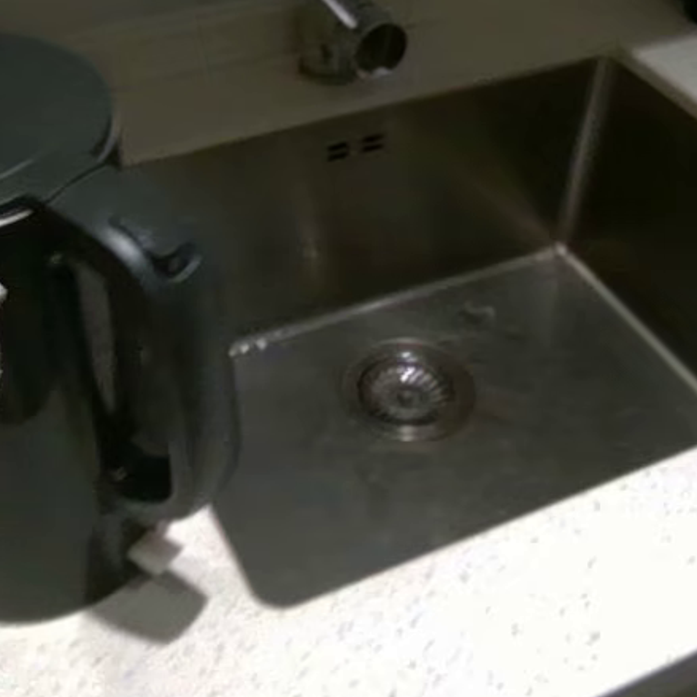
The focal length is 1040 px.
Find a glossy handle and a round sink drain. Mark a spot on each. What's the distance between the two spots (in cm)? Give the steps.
Glossy handle: at (172, 458), depth ≈ 38.4 cm
Round sink drain: at (404, 381), depth ≈ 90.8 cm
Offset in the image plane ≈ 14.2 cm
Depth offset = 90.8 − 38.4 = 52.4 cm
Straight-line distance = √(offset in the image plane² + depth offset²) = √(14.2² + 52.4²) = 54.3 cm
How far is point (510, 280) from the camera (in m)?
1.007
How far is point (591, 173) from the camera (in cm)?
96.8
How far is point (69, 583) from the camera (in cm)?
47.0
